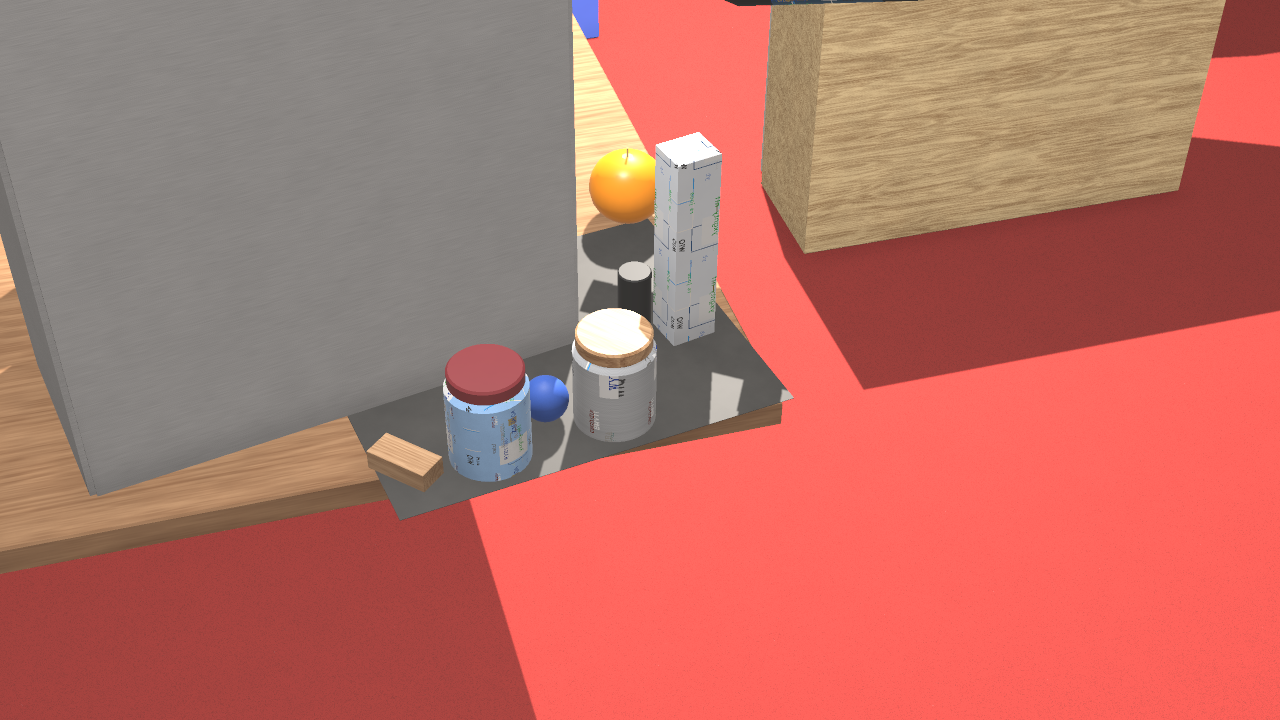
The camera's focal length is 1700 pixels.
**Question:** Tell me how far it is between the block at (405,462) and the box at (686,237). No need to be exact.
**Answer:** 0.3m.

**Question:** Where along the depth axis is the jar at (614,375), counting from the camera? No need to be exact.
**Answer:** 1.5m.

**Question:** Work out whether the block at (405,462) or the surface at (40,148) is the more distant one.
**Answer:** The block at (405,462).

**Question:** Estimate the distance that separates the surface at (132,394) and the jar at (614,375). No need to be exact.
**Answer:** 0.4m.

